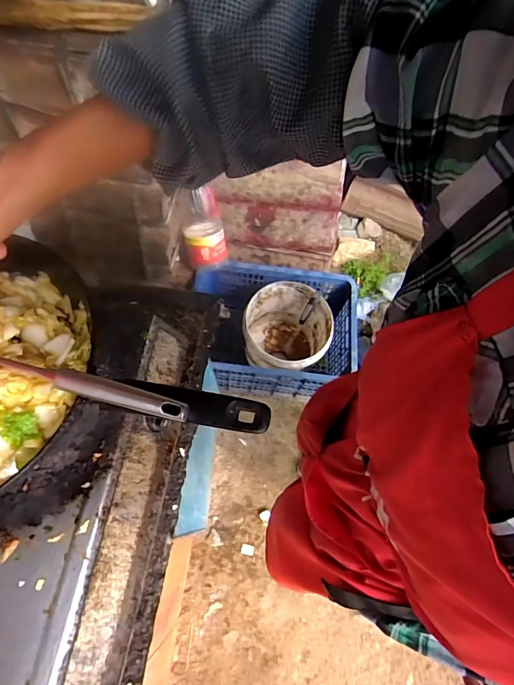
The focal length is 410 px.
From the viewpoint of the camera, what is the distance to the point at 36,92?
0.851 metres

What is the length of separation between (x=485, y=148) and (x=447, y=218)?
4.3 cm

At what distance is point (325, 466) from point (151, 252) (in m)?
0.903

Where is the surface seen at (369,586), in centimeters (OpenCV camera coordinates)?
(12.0, 26.0, 43.7)

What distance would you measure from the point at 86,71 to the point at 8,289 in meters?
0.557

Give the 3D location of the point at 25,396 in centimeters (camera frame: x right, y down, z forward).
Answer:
(-24.1, 5.6, 42.7)

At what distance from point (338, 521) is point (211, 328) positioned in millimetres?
393

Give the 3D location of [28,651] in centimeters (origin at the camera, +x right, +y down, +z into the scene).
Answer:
(-25.2, 34.1, 45.3)

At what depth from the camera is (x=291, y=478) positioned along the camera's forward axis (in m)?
1.328

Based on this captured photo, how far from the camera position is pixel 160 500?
2.012 ft

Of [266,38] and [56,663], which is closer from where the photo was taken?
[266,38]

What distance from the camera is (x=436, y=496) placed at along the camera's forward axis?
10.21 inches

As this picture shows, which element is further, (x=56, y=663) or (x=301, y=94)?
(x=56, y=663)

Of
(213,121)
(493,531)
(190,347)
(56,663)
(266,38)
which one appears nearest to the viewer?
(493,531)

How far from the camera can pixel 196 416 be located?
0.372 m

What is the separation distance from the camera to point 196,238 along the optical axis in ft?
3.758

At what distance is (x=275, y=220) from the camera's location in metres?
1.213

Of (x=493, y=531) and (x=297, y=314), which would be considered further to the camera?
(x=297, y=314)

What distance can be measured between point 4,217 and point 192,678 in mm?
1298

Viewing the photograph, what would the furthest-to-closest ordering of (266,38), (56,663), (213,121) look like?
(56,663), (213,121), (266,38)

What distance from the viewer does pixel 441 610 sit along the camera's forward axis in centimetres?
27.7

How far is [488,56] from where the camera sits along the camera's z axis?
0.199 m

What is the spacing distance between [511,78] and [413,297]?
4.98 inches
